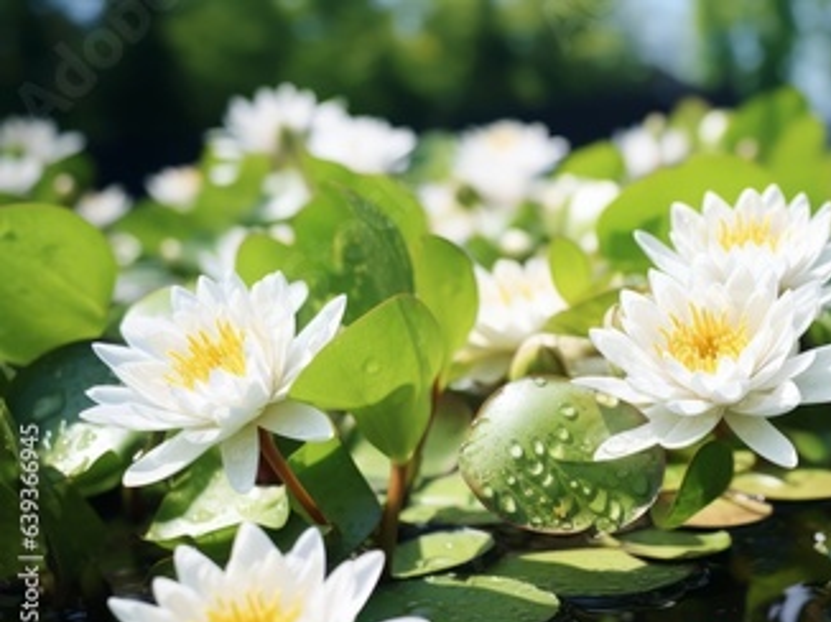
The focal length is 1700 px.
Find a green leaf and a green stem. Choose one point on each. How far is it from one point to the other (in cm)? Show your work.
Green leaf: pixel (590, 572), depth ≈ 69.2 cm
Green stem: pixel (393, 508), depth ≈ 67.7 cm
Difference across the image ≈ 8.3 cm
Depth difference = 69.2 - 67.7 = 1.5 cm
Distance = √(difference across the image² + depth difference²) = √(8.3² + 1.5²) = 8.4 cm
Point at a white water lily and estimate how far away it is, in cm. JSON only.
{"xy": [720, 363], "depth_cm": 62.8}
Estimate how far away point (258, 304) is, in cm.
62.0
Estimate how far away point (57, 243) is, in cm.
75.0
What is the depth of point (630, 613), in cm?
67.0
